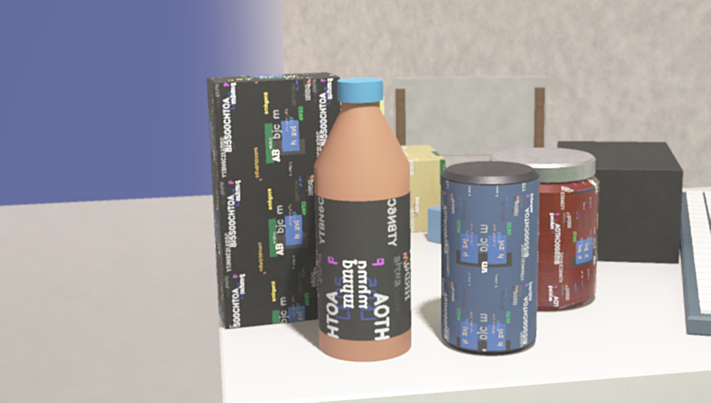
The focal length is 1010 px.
farther-by pixel 420,209 vs the can at 489,256:
14 inches
depth to the box at 267,192:
29 inches
pixel 432,301 z-depth:
31 inches
pixel 101,330 vs the bottle at 363,232 closest:
the bottle at 363,232
depth offset pixel 142,332 relative to pixel 604,185:
96 inches
